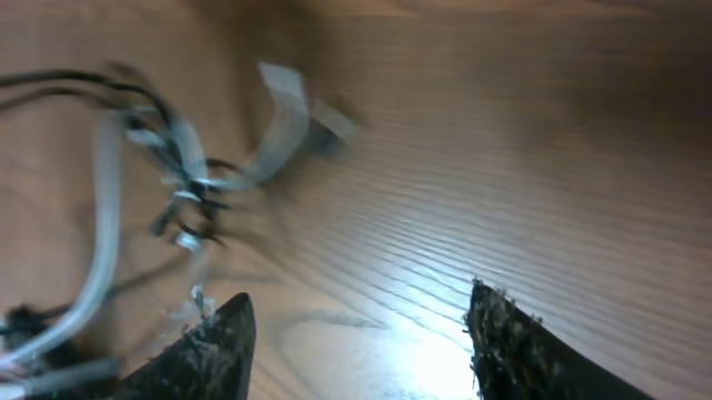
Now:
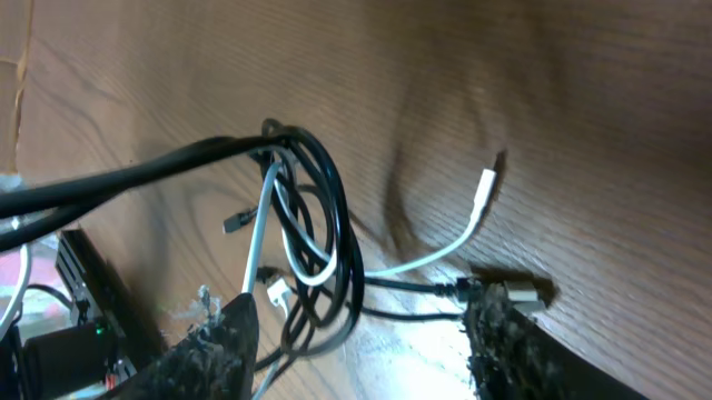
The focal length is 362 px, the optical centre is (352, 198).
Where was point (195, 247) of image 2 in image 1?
[136, 286]
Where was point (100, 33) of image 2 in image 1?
[20, 115]
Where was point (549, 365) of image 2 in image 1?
on the gripper
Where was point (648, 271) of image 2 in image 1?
[440, 204]
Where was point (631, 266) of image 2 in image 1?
[430, 203]
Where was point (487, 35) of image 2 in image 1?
[313, 62]
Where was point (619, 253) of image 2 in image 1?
[422, 196]
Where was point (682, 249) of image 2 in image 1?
[453, 182]
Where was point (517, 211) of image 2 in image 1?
[358, 184]
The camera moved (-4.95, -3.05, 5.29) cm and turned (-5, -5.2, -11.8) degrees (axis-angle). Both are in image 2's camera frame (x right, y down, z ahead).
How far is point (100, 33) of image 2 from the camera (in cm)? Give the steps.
Match in image 1: (20, 115)
Lens distortion: small
Without the rotation = (20, 115) rotated by (5, 5.2, 11.8) degrees = (92, 28)
Disparity in x = 92 − 100 = -8 px, too small to triangulate
Depth by eye ≈ 45.6 cm
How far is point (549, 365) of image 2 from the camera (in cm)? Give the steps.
Match in image 1: it moves with the camera, so can't triangulate
Depth by eye ≈ 6.1 cm
